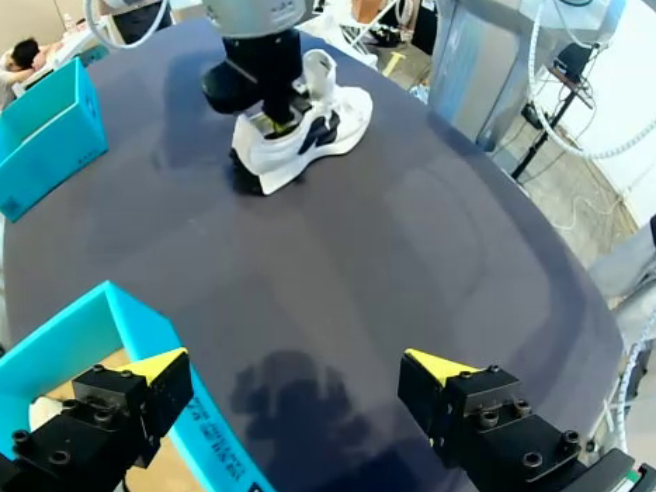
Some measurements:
the spot at (402, 72) observed depth (millimeters): 2059
more remote of the spot at (276, 286) and the spot at (254, 193): spot at (254, 193)
the spot at (476, 79) depth (millimeters): 695
depth of the spot at (284, 207) (millimeters): 438
depth order the spot at (521, 312) vs the spot at (320, 0) - farther: spot at (320, 0)
straight-line distance the spot at (320, 0) to the spot at (276, 286) (millimeters): 2291
point-to-point distance the spot at (521, 312)–the spot at (402, 72) (millimeters): 2264
